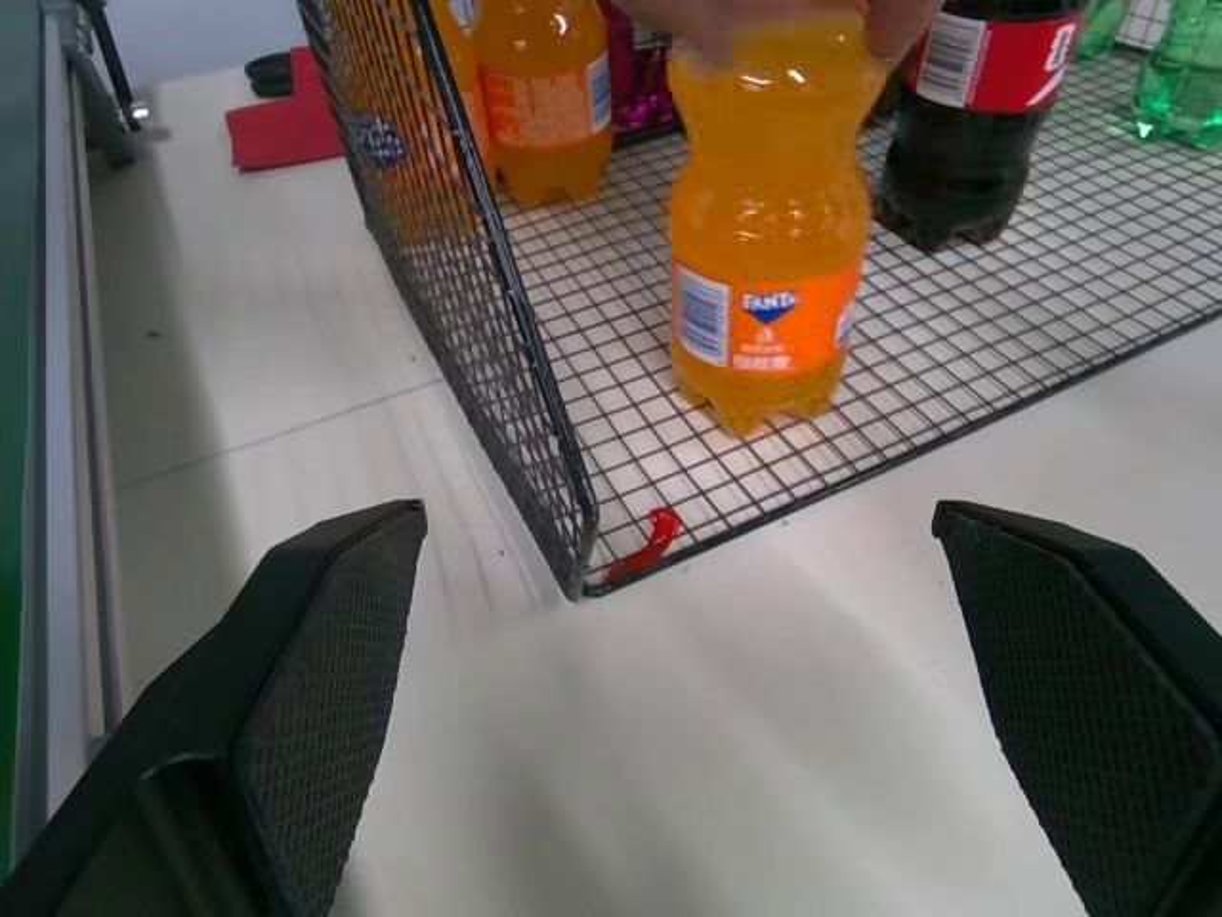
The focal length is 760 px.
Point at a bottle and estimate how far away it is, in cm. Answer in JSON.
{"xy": [764, 289], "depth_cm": 22.3}
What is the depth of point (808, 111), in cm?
19.0
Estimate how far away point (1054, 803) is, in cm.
7.7
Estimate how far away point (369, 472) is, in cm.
27.5
